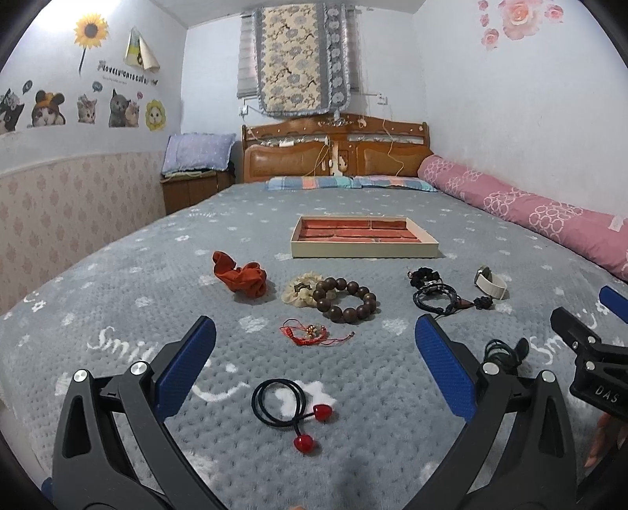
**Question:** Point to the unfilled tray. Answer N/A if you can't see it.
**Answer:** (363, 249)

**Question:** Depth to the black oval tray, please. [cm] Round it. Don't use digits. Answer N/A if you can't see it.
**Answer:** N/A

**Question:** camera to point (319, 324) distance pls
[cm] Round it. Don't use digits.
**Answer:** thirty centimetres

